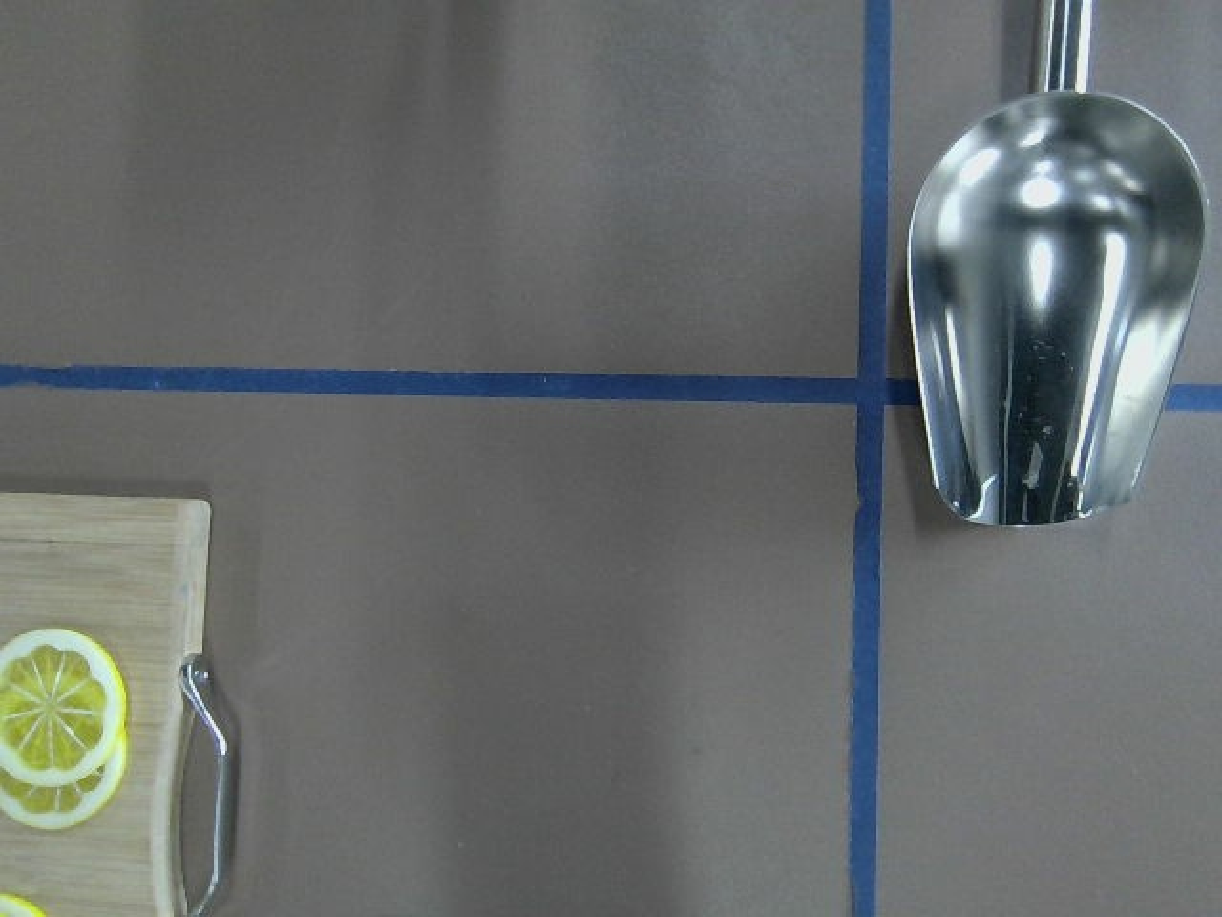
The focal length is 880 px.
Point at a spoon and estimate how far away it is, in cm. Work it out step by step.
Position in the image: (1058, 228)
Edge pixels: (1005, 525), (1088, 56)
Apparent span = √((1088 - 1005)² + (525 - 56)²) = 476 px
True span ≈ 17.9 cm
Distance from the camera = focal length × true span / apparent span = 880 × 17.9 / 476 = 33.1 cm
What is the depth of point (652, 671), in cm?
34.0
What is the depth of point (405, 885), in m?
0.343
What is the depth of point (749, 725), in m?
0.335
